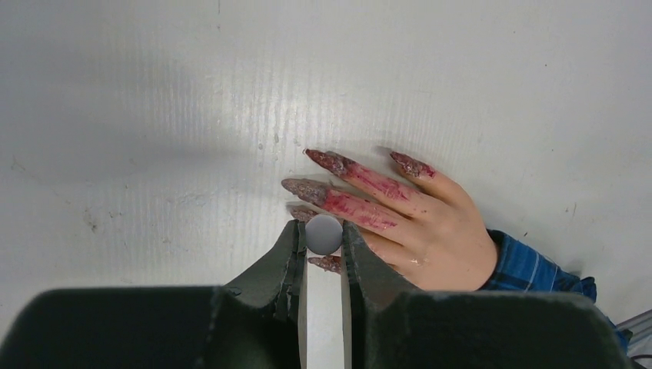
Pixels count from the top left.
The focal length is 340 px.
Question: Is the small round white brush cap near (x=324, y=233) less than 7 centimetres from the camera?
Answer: no

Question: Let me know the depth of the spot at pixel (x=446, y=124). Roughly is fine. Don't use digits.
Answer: twenty-five centimetres

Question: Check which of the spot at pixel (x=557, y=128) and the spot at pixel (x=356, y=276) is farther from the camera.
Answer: the spot at pixel (x=557, y=128)

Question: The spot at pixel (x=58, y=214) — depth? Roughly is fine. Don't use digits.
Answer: sixteen centimetres

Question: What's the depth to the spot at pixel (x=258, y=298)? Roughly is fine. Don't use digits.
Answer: seven centimetres

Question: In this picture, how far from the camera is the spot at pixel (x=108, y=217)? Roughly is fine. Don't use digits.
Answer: seventeen centimetres

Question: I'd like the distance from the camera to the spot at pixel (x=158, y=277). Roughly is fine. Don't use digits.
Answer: nineteen centimetres

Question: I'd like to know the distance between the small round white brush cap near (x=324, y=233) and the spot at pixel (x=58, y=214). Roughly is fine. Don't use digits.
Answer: thirteen centimetres

